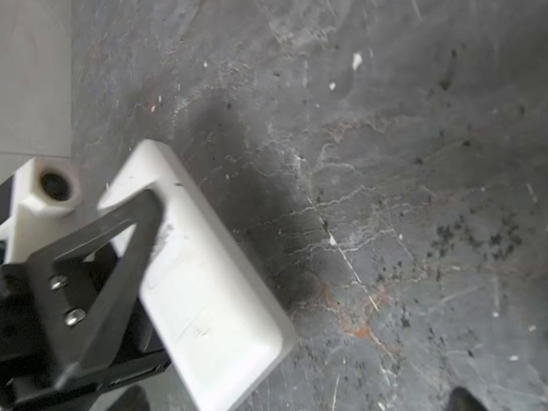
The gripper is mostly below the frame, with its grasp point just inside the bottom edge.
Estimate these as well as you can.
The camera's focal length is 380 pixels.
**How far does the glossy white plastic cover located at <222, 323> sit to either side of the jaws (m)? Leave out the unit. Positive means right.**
-0.031

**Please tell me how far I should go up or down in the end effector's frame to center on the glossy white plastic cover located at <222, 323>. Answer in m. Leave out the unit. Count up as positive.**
-0.032

